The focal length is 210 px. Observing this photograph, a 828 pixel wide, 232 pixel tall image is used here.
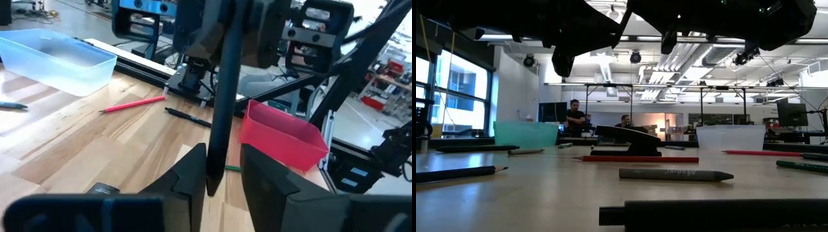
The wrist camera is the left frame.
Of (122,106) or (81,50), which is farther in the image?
(81,50)

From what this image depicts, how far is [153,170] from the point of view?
0.322 meters

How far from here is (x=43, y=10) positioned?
3.347m

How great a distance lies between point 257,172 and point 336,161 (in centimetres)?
63.7

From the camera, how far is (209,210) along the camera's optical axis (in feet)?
0.963

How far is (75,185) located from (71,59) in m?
0.376

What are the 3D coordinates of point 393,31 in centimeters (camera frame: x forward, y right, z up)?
(44.3, 40.0, 18.4)

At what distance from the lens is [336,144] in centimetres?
60.1

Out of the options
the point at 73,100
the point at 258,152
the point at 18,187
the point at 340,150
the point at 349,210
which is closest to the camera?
the point at 349,210

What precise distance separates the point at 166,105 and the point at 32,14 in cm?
406.1

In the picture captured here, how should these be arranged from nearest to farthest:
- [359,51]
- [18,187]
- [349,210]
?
[349,210], [18,187], [359,51]

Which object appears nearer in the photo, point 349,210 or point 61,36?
point 349,210

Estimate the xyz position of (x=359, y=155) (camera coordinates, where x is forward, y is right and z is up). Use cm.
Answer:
(58.6, 43.0, -10.8)

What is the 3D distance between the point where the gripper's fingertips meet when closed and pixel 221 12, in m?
0.068

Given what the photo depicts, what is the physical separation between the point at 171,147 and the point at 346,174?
53.4 cm

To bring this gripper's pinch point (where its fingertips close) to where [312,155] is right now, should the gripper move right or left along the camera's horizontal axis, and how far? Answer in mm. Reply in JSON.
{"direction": "right", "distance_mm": 214}

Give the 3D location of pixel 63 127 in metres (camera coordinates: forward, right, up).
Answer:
(0.335, -0.233, -0.015)

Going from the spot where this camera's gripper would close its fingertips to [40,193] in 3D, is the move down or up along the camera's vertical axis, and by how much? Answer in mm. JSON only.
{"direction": "down", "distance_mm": 67}

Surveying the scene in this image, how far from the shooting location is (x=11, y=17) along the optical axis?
114.23 inches

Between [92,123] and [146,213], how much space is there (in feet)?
1.266

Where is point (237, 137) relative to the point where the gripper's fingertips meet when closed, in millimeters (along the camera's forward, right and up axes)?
(381, 61, -27)

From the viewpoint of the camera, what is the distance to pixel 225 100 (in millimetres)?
96

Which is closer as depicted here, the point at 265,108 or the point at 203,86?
the point at 265,108

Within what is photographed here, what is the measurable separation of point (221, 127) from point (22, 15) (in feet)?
14.244

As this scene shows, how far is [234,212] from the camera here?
304mm

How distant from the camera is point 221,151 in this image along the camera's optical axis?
3.89 inches

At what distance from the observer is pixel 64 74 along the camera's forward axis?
15.77 inches
